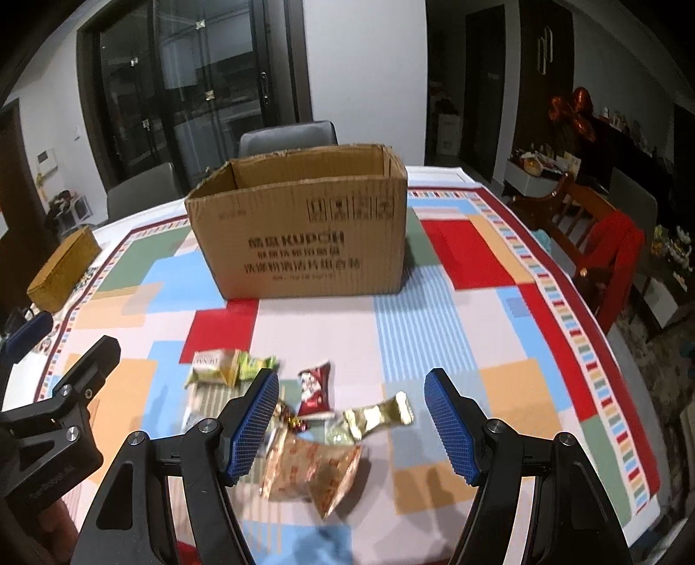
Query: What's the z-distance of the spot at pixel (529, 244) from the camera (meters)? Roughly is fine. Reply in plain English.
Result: From the lens, the spot at pixel (529, 244) is about 0.39 meters away.
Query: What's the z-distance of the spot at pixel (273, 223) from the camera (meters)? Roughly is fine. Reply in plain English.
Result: From the lens, the spot at pixel (273, 223) is about 0.25 meters away.
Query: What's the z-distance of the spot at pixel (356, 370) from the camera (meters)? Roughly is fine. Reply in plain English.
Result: From the lens, the spot at pixel (356, 370) is about 0.26 meters away.
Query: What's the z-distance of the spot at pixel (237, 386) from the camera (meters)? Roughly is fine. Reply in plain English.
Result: From the lens, the spot at pixel (237, 386) is about 0.25 meters away.
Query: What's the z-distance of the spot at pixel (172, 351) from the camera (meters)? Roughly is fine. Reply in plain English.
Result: From the lens, the spot at pixel (172, 351) is about 0.28 meters away.
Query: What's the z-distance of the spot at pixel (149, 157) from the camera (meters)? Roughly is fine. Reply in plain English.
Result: From the lens, the spot at pixel (149, 157) is about 1.24 meters away.
